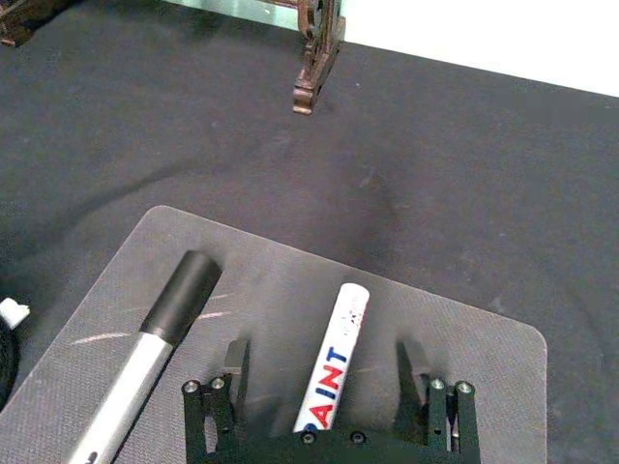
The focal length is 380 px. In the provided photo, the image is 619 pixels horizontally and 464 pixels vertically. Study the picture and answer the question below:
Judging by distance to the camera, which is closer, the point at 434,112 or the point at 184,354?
the point at 184,354

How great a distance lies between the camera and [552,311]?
0.197 m

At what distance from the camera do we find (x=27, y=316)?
18.9 centimetres

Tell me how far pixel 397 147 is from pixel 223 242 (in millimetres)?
132

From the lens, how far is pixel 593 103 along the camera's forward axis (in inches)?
11.11

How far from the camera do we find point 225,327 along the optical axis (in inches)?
7.38

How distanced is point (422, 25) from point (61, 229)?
29.0cm

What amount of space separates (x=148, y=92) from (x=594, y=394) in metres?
0.330

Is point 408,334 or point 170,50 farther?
point 170,50

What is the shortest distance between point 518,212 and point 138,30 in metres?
0.333

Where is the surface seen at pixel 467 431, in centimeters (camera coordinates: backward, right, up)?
(-12.2, 5.2, -6.5)

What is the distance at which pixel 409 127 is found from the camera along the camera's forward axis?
26.8cm

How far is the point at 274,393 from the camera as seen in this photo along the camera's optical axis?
171 mm

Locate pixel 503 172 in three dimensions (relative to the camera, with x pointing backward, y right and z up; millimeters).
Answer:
(-247, 128, 39)

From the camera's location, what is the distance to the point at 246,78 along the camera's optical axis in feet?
0.967

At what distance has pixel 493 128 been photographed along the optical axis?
0.269 meters

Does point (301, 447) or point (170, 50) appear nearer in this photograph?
point (301, 447)
